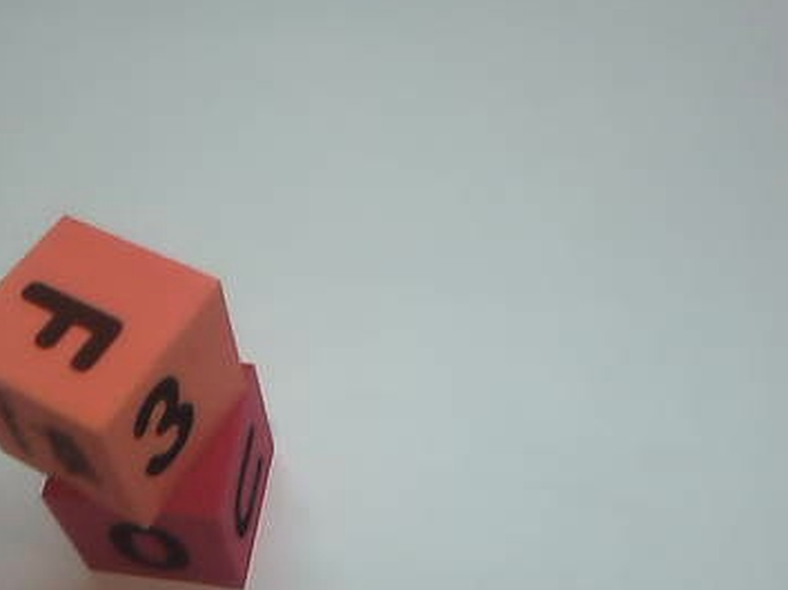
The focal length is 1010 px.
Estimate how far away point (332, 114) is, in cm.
42.7
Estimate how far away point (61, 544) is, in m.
0.322
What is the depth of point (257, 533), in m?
0.317
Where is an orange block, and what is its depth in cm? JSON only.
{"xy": [99, 361], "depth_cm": 23.7}
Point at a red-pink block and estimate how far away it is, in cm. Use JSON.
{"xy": [201, 531], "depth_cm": 27.5}
